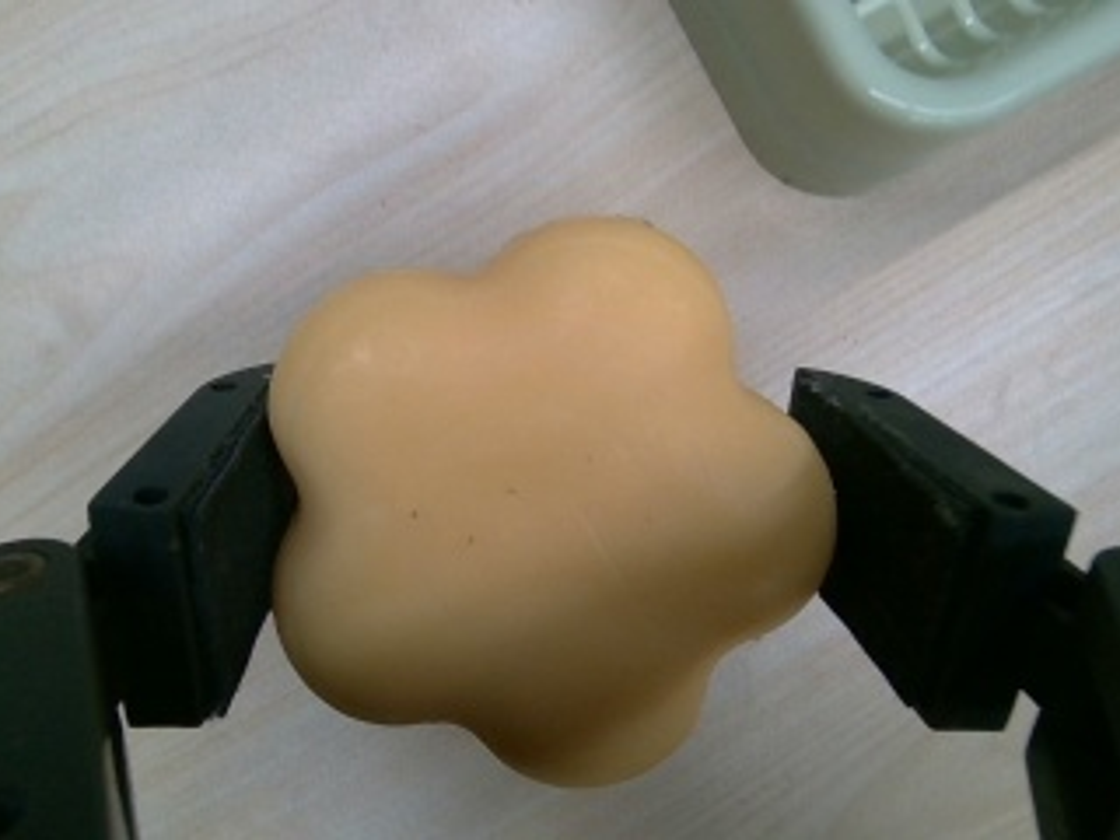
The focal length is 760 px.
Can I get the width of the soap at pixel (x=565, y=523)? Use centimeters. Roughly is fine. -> I'd estimate 6cm.
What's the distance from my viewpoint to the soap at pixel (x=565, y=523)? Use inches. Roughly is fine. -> 3in from the camera.
